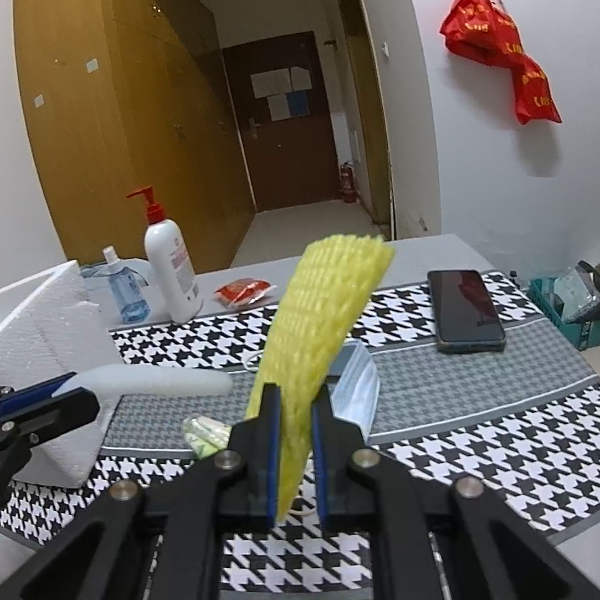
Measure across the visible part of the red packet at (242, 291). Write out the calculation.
Real span ≈ 8.7 cm
Endpoints: (216, 299), (271, 284)
Span in the image = √((271 - 216)² + (299 - 284)²) = 57 px
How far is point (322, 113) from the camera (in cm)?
332.4
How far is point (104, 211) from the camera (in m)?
1.405
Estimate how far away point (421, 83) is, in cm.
107.4
